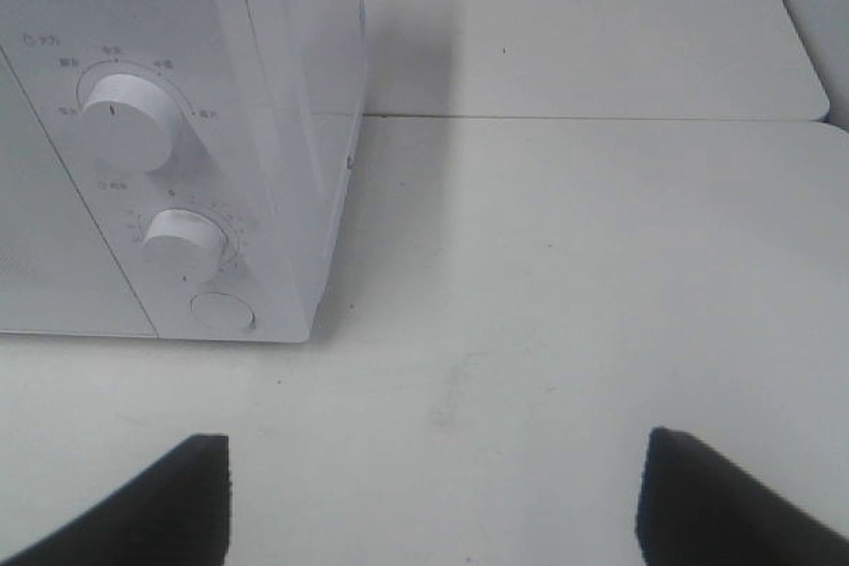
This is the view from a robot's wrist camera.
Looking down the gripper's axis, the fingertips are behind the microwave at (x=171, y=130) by 0.199 m.
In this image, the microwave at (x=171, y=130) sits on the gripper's left.
